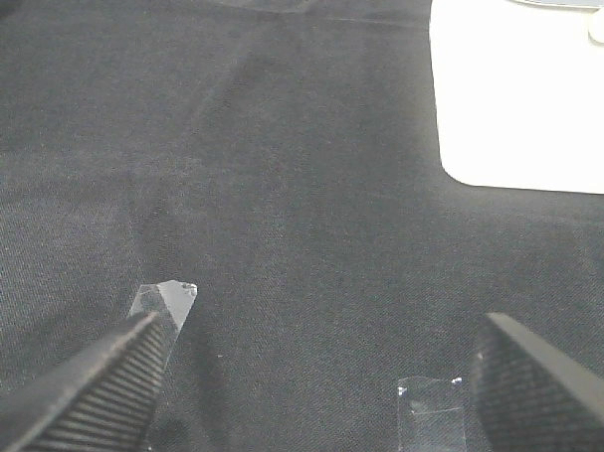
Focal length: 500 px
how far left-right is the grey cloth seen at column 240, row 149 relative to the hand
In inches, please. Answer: About 2.9 in left, I think.
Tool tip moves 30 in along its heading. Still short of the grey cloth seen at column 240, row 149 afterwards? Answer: Nope.
